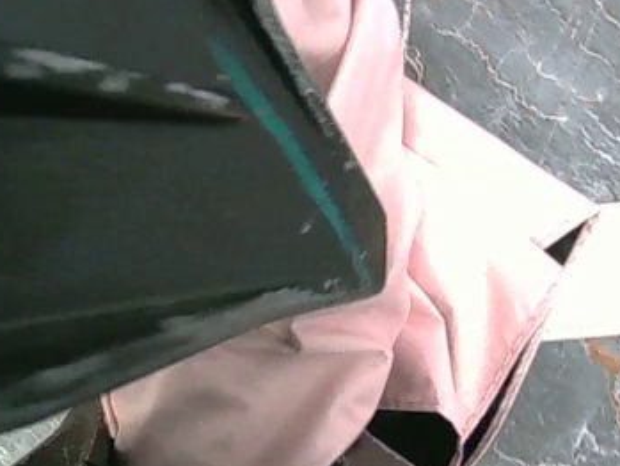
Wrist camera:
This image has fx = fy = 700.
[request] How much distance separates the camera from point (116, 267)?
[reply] 2.5in
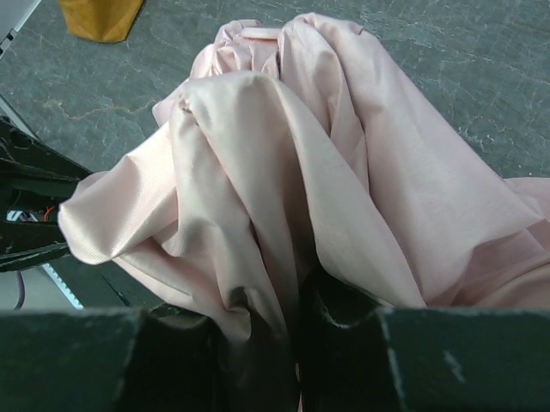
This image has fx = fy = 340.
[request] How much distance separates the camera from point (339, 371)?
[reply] 2.2in
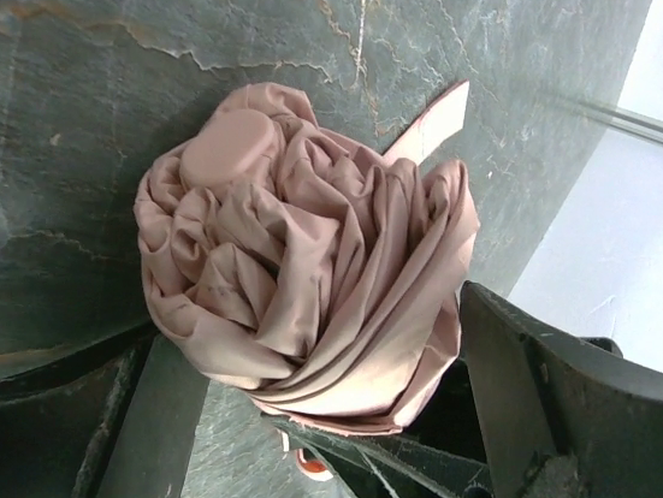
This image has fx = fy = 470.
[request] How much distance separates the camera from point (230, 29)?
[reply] 4.2in
